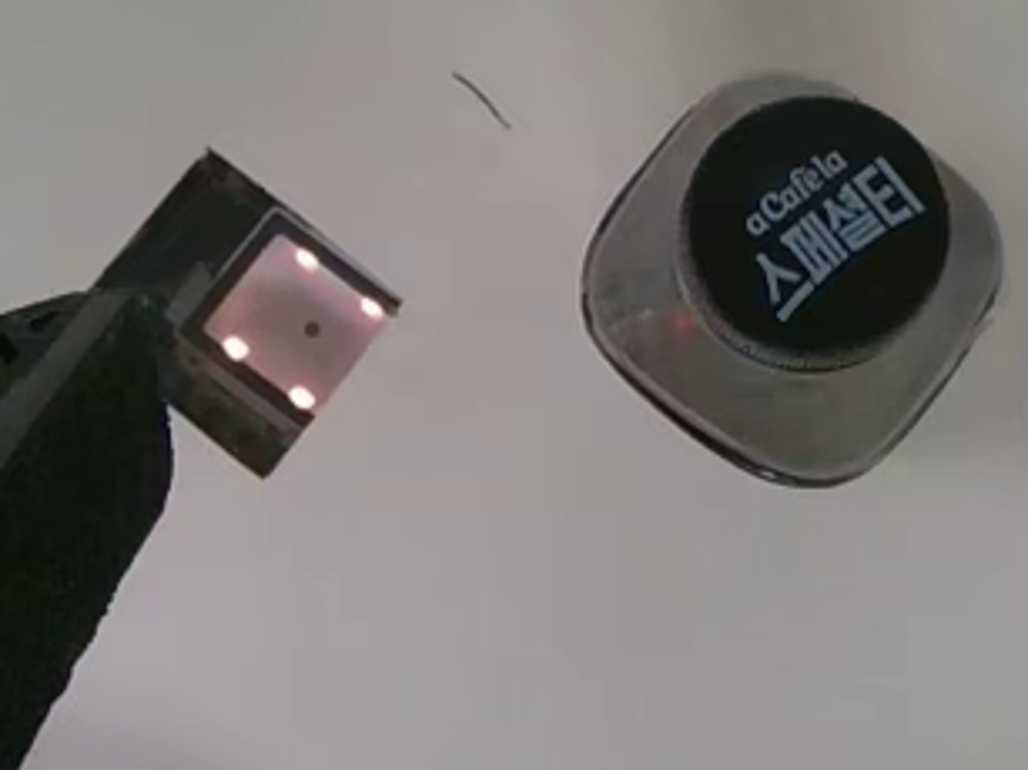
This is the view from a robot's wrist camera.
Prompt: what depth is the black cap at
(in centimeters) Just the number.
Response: 18.7

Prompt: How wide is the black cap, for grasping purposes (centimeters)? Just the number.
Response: 3.8

